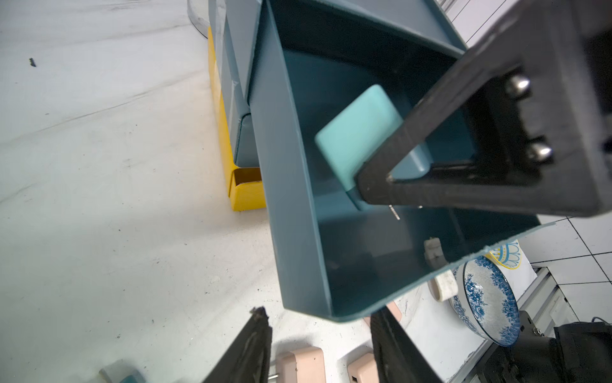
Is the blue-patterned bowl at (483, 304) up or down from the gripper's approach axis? down
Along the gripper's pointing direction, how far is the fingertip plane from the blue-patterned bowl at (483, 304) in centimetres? 18.7
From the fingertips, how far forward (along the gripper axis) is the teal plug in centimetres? 4.4
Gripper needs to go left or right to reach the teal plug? right
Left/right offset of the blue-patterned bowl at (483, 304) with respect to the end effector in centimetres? right 29.4
